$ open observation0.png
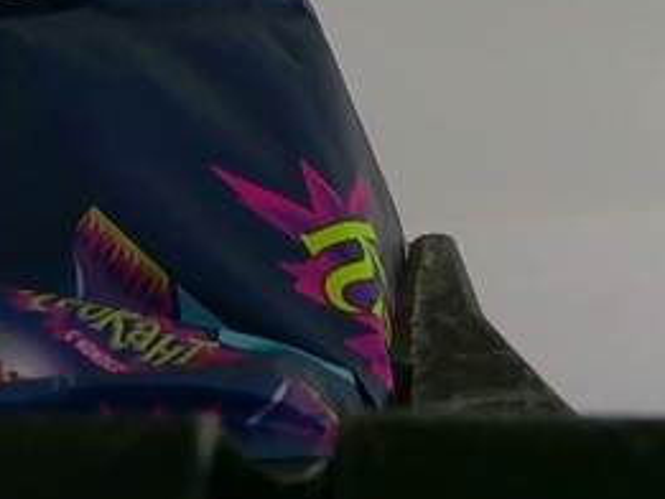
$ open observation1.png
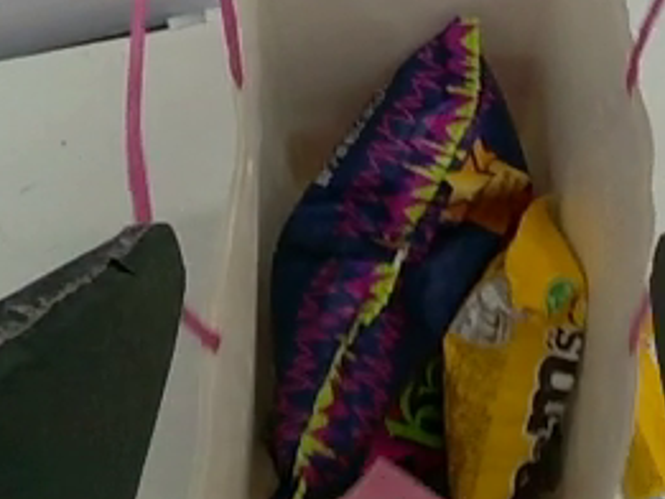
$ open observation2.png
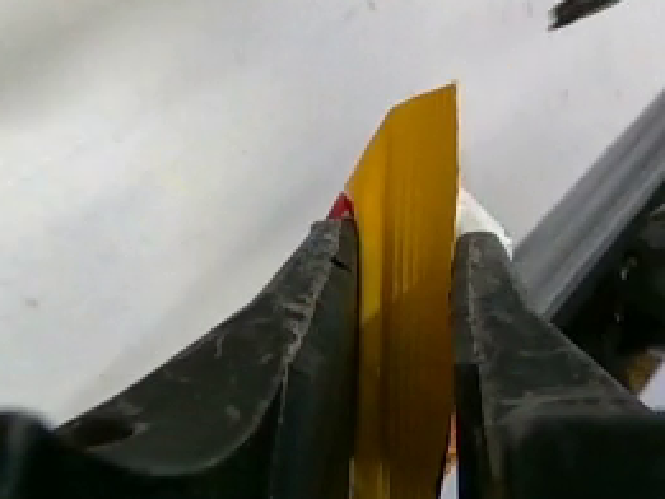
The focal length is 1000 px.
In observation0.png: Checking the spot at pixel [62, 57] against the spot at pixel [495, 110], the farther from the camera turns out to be the spot at pixel [495, 110].
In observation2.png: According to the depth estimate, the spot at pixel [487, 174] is 49.1 cm from the camera.
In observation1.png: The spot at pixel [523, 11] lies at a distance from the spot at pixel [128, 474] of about 24.1 cm.
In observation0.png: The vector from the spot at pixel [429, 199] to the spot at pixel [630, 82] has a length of 22.2 cm.
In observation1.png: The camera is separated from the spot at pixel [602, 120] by 29.7 cm.
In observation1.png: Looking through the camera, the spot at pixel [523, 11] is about 33.1 cm away.
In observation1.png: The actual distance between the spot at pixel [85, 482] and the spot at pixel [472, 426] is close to 24.4 cm.
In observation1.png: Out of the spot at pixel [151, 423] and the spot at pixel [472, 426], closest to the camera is the spot at pixel [151, 423].
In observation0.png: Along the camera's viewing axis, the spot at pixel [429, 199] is 78.7 cm out.
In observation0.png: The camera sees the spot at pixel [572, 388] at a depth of 76.8 cm.
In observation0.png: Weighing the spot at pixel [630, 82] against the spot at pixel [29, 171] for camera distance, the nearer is the spot at pixel [29, 171].
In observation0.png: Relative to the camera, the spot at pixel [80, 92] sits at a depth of 13.1 cm.
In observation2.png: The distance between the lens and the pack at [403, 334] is 12.9 cm.
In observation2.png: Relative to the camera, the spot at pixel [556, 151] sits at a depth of 53.1 cm.
